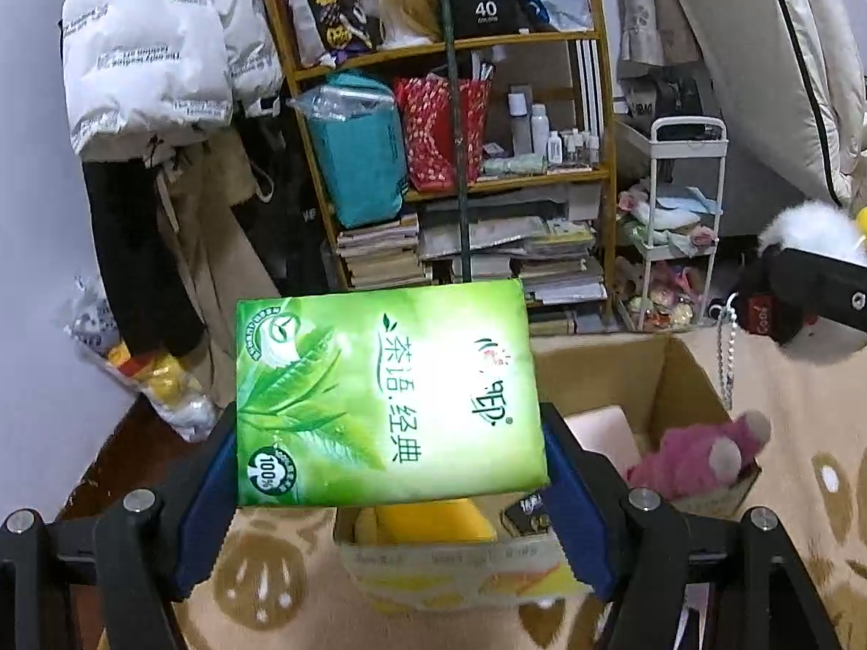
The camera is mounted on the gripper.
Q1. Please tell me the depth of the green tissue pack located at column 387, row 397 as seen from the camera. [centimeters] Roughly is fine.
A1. It's roughly 9 centimeters from the lens.

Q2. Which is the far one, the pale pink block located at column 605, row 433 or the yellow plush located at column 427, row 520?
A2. Looks like the pale pink block.

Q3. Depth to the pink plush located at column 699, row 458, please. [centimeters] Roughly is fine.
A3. Approximately 17 centimeters.

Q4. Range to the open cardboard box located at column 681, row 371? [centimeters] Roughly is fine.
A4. Around 28 centimeters.

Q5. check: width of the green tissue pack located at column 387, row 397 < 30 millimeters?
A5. no

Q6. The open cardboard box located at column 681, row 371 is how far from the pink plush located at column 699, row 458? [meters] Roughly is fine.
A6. Looks like 0.13 meters.

